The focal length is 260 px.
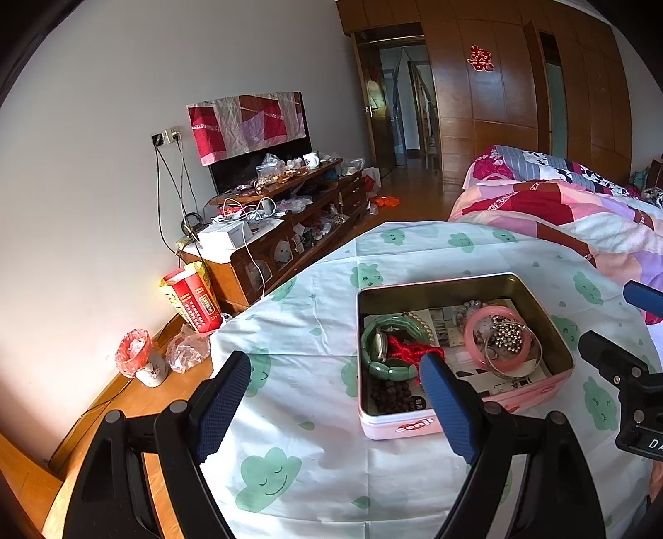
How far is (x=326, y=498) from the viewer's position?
0.139 meters

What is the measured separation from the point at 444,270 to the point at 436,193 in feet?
8.393

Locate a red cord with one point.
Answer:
[408, 348]

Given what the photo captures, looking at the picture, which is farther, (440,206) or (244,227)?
(440,206)

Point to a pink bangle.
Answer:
(469,340)

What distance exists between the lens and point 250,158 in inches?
52.53

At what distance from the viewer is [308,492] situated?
14.4 centimetres

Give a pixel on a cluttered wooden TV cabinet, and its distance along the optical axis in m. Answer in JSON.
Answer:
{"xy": [282, 232], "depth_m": 1.285}

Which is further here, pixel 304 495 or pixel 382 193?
pixel 382 193

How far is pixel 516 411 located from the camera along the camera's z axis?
164 millimetres

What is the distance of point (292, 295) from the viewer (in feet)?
1.145

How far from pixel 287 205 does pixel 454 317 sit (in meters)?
1.251

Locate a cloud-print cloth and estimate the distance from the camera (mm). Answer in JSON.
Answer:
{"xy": [315, 456], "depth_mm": 169}

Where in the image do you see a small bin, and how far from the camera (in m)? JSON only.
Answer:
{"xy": [137, 357], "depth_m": 0.847}

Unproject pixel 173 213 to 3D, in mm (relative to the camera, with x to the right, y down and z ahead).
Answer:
(-856, -386, 1129)

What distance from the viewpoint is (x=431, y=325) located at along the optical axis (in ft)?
0.903

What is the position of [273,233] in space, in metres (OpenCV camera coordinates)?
(-0.293, -0.254, 1.200)

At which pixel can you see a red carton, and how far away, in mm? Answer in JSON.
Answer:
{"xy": [191, 303], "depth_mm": 1110}

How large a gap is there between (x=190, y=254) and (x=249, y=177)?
0.588 m

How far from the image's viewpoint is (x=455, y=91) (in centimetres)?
195.8

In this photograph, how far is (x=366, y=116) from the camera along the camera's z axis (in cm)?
259.9

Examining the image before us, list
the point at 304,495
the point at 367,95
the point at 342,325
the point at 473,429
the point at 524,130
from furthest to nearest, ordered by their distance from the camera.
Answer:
the point at 367,95, the point at 524,130, the point at 342,325, the point at 304,495, the point at 473,429

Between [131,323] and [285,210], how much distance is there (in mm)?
1037
